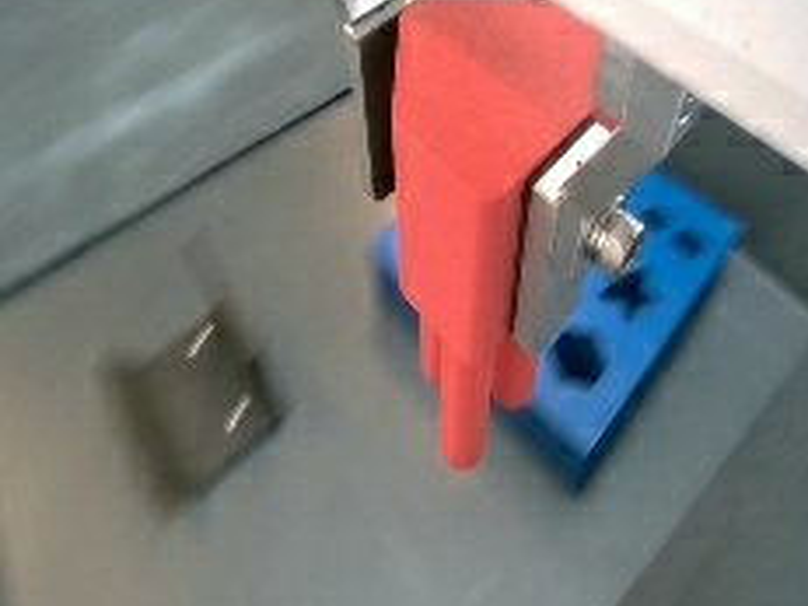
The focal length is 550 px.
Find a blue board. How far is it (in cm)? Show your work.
Pixel: (617, 338)
Edges: (542, 452), (695, 197)
Apparent size = √((695 - 542)² + (452 - 197)²) = 297 px
Actual size ≈ 23.1 cm
Distance from the camera = focal length · actual size / apparent size = 550 · 23.1 / 297 = 42.8 cm
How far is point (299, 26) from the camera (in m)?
0.642
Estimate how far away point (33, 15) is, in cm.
54.0
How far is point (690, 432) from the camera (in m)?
0.434
